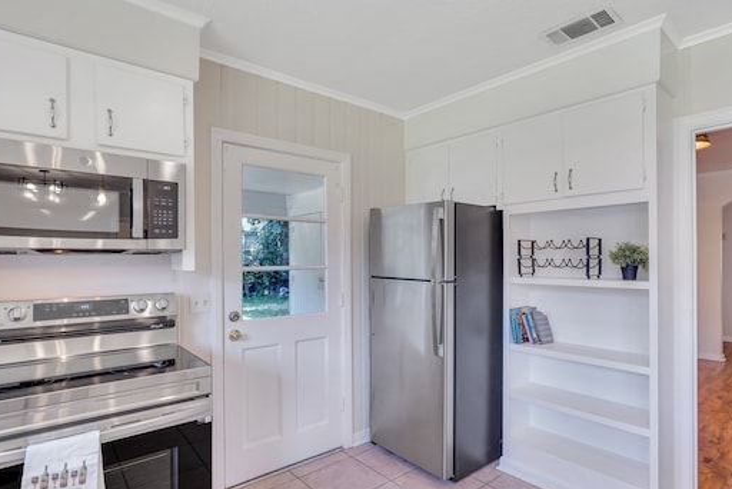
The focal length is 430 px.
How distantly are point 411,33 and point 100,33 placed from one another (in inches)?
54.9

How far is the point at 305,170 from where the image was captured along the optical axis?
2.93m

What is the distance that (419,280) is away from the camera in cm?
264

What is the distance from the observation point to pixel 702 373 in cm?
466

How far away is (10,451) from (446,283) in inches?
77.4

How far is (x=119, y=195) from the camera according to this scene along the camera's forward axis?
1.90 metres

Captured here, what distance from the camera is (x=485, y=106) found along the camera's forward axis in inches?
113

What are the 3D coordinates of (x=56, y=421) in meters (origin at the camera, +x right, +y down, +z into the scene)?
(-1.03, 0.59, 1.52)

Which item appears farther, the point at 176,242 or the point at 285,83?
the point at 285,83

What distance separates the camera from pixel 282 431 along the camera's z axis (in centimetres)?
279

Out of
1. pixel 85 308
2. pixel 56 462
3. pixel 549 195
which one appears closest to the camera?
pixel 56 462

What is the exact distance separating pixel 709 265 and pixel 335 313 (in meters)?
5.12

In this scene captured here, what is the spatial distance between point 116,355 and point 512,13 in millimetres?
2404

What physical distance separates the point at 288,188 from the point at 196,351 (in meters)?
1.14

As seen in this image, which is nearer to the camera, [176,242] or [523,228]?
[176,242]

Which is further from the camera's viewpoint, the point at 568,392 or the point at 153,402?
the point at 568,392

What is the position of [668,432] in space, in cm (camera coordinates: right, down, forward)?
(158, 98, 213)

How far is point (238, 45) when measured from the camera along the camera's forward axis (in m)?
2.41

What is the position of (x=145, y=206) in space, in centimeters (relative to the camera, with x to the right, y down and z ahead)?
(-95, -16, 195)

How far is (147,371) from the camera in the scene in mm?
1855

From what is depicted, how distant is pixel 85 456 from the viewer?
1504 millimetres

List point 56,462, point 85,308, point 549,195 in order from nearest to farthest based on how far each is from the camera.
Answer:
point 56,462, point 85,308, point 549,195

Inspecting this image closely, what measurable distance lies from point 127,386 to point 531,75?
2618mm
